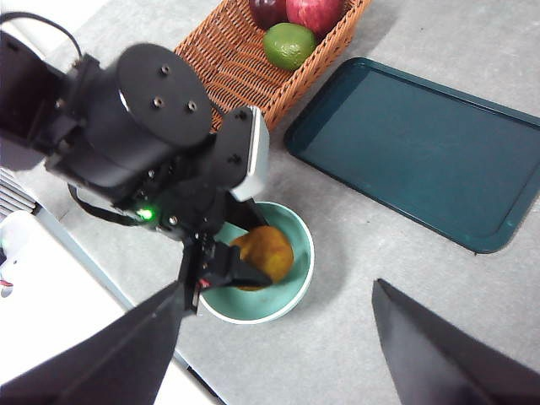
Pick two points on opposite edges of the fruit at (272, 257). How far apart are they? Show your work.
Physical size ≈ 5.1 cm
Endpoints: (249, 233), (287, 272)
Size in pixels = √((287 − 249)² + (272 − 233)²) = 54 px
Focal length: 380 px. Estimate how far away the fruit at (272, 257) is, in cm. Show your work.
Depth = focal length × physical size ÷ size in pixels = 380 × 5.1 ÷ 54 = 35.9 cm
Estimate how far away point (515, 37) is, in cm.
45.8
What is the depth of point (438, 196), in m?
0.391
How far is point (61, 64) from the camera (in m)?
0.683
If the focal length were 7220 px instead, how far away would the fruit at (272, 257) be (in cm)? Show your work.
Depth = focal length × physical size ÷ size in pixels = 7220 × 5.1 ÷ 54 = 681.9 cm
